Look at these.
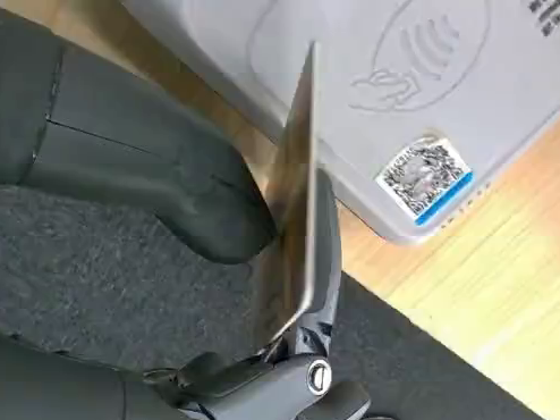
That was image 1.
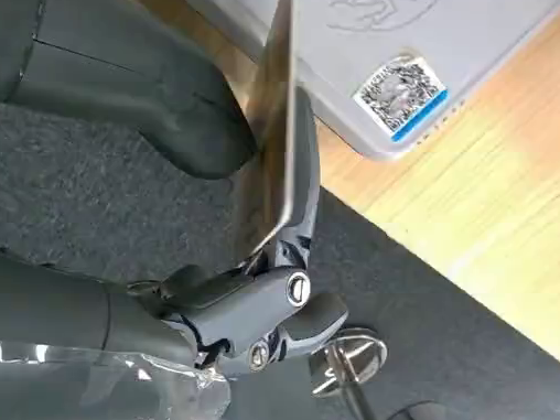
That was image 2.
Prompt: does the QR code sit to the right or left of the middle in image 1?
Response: right

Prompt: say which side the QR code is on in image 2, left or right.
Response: right

